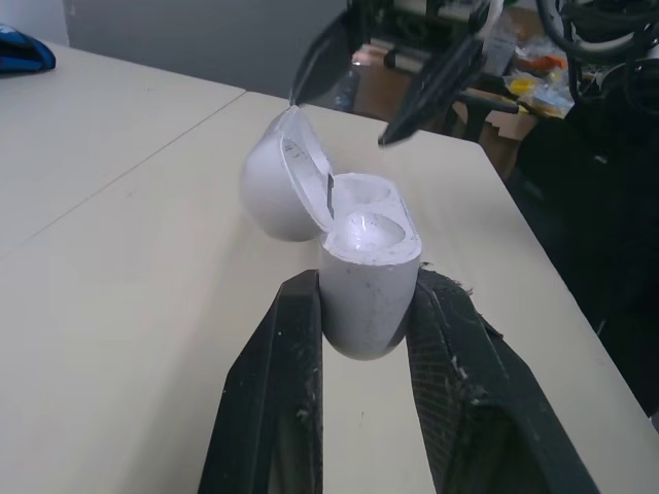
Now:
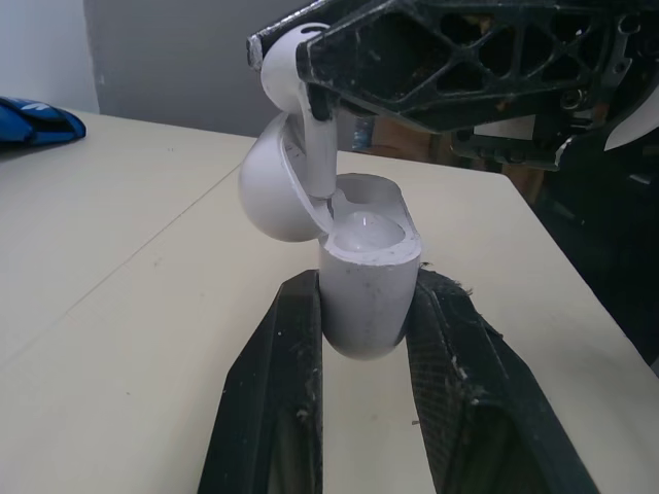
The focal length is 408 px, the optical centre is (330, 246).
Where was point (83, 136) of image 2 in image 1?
[53, 67]
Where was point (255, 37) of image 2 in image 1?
out of view
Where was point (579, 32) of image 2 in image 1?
moved
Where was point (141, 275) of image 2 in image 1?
[112, 207]
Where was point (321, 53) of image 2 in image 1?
moved
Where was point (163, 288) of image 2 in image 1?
[134, 221]
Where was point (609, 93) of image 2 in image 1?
moved
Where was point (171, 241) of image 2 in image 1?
[143, 178]
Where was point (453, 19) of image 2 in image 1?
out of view
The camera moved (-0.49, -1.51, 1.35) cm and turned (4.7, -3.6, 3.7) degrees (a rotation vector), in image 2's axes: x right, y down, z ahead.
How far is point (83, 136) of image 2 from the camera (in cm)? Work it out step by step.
Match in image 1: (53, 67)
Lens distortion: small
With the camera's turn undone = (53, 67) rotated by (-4.7, 3.6, -3.7) degrees = (87, 128)
Parallax in y = 128 - 136 = -8 px, too small to triangulate
Depth ≈ 55.0 cm
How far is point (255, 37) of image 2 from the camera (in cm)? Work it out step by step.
Match in image 1: out of view, so can't triangulate
Depth ≈ 7.4 cm
